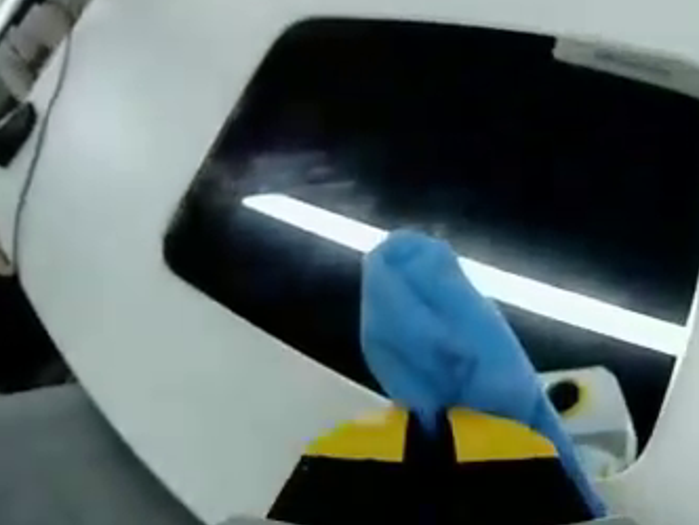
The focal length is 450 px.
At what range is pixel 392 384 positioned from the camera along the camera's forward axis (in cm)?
11.9

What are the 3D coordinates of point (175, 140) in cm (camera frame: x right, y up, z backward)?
(-11.0, 7.3, -25.5)

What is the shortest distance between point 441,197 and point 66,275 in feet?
0.872

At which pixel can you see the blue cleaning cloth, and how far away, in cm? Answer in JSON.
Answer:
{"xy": [438, 317], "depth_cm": 11.8}

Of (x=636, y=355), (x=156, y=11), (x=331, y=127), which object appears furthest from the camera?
(x=156, y=11)

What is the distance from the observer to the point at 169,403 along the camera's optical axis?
0.193 meters

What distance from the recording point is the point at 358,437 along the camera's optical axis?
9.2cm

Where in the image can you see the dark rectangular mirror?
(470, 169)

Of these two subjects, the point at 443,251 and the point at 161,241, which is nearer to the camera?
the point at 443,251

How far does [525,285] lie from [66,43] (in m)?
0.690

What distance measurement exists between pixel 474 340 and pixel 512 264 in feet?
0.121

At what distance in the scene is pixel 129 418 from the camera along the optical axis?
0.203m

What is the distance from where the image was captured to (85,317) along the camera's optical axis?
9.67 inches

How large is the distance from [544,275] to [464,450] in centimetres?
7.0

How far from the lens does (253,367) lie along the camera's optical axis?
178mm

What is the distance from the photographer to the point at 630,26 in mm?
146

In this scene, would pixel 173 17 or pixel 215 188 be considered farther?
pixel 173 17

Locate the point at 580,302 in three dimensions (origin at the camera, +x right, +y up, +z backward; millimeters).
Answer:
(71, -14, -125)

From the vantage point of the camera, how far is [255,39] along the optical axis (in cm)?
25.4
